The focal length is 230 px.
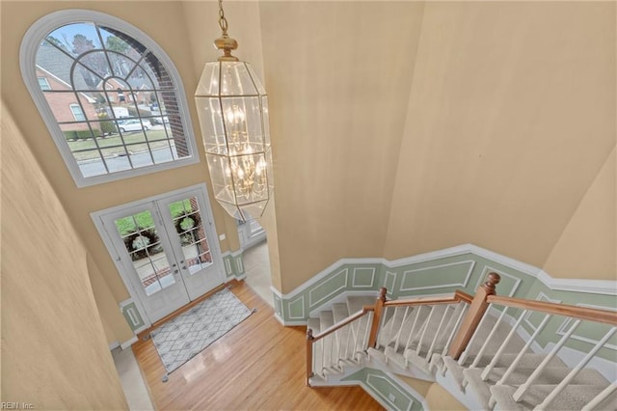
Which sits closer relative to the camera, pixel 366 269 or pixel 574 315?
pixel 574 315

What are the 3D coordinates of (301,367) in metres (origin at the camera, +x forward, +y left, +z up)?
(3.38, 0.11, -2.42)

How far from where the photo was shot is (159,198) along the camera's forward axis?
3492 mm

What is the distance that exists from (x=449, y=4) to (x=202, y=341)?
5.34 m

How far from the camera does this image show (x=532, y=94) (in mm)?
1877

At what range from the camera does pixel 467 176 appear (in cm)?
243

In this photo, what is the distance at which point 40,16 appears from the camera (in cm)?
229

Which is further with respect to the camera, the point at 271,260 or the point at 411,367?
the point at 271,260

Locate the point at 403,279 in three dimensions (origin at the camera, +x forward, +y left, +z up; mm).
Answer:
(3393, -1429, -1110)

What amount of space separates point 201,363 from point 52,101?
12.7 ft

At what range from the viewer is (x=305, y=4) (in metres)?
2.04

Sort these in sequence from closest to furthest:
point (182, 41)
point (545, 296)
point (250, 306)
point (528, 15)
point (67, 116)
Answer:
point (528, 15) → point (545, 296) → point (67, 116) → point (182, 41) → point (250, 306)

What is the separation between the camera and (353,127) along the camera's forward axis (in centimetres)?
264

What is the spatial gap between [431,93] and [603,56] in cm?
111

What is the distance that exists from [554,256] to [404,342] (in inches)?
65.7

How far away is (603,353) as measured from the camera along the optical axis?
1815 mm

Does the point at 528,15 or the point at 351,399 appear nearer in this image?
the point at 528,15

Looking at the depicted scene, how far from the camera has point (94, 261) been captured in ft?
10.3

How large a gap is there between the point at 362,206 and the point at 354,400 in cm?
266

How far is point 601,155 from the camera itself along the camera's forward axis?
1.74 meters

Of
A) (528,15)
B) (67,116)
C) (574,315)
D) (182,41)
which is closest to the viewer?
(574,315)

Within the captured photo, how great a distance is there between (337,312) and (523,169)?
308 cm

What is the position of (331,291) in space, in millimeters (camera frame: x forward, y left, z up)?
(3811, -383, -1459)
